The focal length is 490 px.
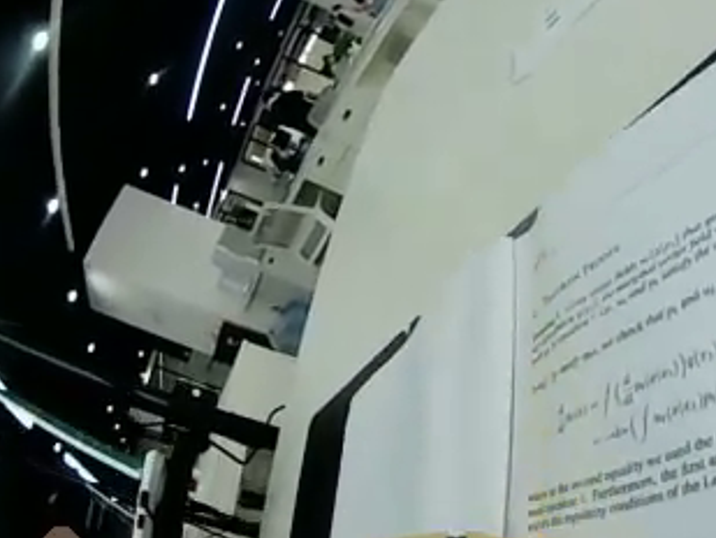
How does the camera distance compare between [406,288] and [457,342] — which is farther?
[406,288]

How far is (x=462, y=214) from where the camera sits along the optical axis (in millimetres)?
258

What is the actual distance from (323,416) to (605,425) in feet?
1.00

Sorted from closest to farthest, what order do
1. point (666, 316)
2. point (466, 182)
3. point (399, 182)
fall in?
point (666, 316)
point (466, 182)
point (399, 182)

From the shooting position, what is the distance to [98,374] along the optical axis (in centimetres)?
56.0

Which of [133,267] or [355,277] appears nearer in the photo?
[355,277]

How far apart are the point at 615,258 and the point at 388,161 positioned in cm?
44.1

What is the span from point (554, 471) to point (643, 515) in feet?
0.10

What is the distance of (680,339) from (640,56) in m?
0.12

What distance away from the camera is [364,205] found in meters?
0.56

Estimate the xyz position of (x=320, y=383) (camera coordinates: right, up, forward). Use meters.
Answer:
(-0.034, -0.101, 0.427)

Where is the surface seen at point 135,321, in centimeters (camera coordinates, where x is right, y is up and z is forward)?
(-226.5, -45.9, 456.6)

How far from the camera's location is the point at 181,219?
4616 millimetres

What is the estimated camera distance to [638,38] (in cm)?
15.5

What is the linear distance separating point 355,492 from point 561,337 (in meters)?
0.17

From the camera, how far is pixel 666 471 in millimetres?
73

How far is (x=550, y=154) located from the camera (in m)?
0.19

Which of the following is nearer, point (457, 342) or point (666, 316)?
point (666, 316)

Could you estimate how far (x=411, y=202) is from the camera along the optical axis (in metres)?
0.37

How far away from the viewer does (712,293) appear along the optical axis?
79 mm

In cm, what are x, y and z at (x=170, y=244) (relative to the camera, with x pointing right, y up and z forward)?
(-178.8, 26.2, 440.9)

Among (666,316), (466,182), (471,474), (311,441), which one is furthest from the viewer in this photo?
(311,441)

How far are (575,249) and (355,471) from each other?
183 millimetres
